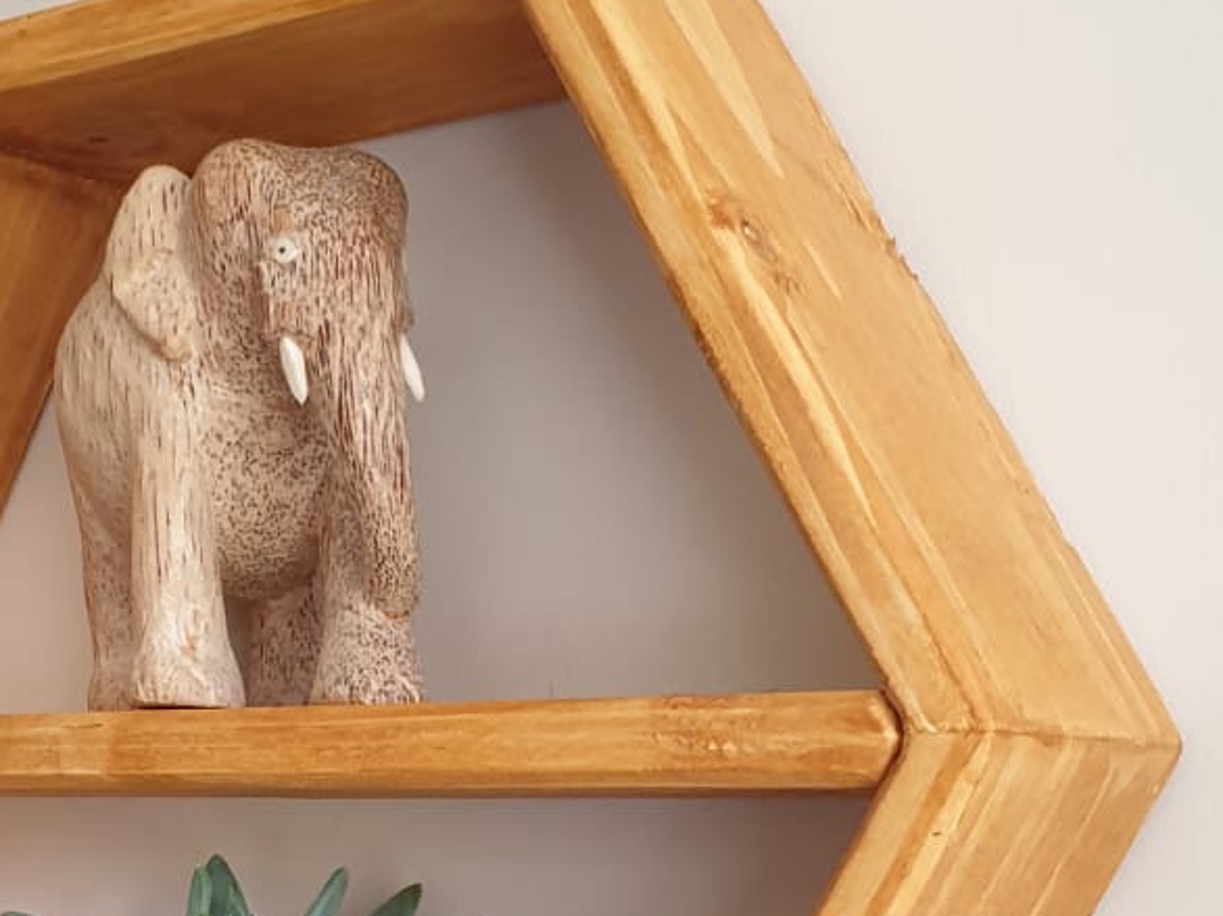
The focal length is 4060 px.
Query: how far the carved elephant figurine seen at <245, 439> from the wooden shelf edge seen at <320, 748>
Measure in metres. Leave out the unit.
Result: 0.107
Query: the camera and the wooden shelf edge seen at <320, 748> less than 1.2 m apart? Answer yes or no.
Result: Yes
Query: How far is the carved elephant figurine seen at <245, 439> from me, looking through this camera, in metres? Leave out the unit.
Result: 1.007
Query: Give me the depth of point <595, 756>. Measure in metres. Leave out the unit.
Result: 0.895
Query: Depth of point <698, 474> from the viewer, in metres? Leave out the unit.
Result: 1.010
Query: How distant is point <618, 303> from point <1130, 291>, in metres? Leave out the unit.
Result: 0.141
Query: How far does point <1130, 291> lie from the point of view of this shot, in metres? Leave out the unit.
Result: 0.945
